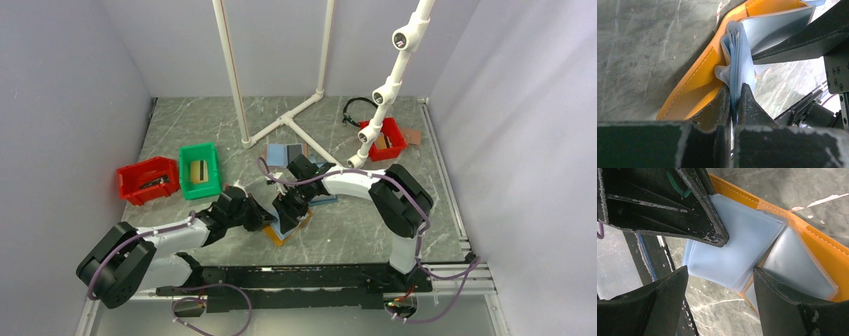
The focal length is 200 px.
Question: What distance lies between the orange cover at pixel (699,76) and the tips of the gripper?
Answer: 3.0 cm

